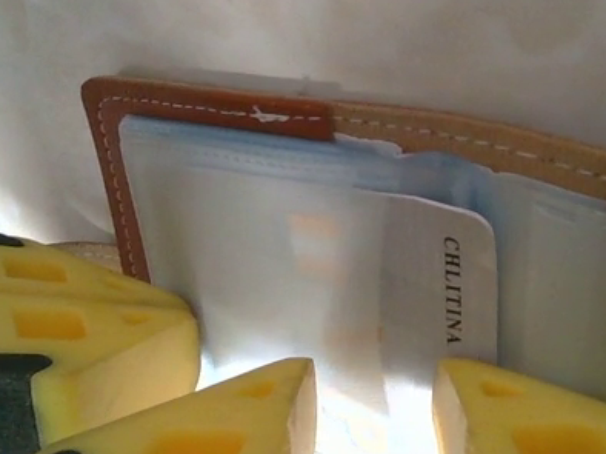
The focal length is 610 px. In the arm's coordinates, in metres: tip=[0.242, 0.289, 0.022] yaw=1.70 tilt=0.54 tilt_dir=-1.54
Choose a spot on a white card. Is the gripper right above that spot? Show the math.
White card: pixel (445, 274)
Where the gripper would land: (395, 366)
Error right in the picture ~ 0.008 m
Error up in the picture ~ 0.020 m
Picture right, in the arm's axes = (cos(yaw), sin(yaw)) = (cos(1.70), sin(1.70)) = (-0.129, 0.992)
Picture up, in the arm's axes = (-sin(yaw), cos(yaw)) = (-0.992, -0.129)
Move = error right * picture right + error up * picture up = 0.008 * (-0.129, 0.992) + 0.020 * (-0.992, -0.129) = (-0.021, 0.005) m
New position = tip + move = (0.242, 0.289) + (-0.021, 0.005) = (0.221, 0.294) m
Length of the move = sqrt((-0.021)**2 + 0.005**2) = 0.022 m
Lined up (within 0.02 m)? 0.022 >= 0.02, so no
